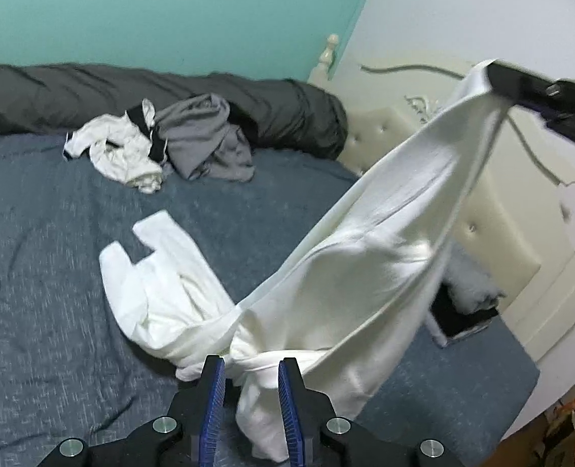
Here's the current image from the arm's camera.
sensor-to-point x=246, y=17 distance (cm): 103
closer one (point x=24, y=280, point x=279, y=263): point x=24, y=280
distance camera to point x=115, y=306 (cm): 36
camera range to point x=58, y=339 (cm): 28
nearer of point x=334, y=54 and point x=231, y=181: point x=231, y=181
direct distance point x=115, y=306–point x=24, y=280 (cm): 15
